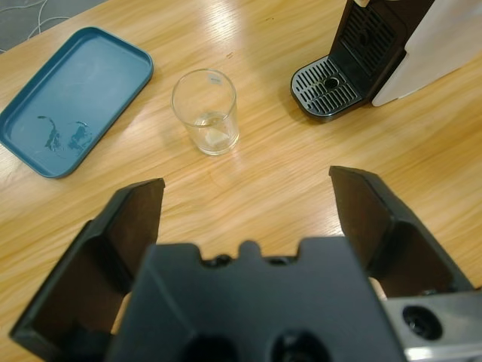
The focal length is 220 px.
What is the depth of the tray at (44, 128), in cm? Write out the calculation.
Real size ≈ 24.3 cm
Edge pixels: (22, 160), (122, 40)
Apparent size = √((122 − 22)² + (160 − 40)²) = 156 px
Distance from the camera = focal length × real size / apparent size = 220 × 24.3 / 156 = 34.3 cm
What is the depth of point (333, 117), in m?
0.307
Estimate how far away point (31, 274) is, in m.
0.291
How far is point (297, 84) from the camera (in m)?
0.308
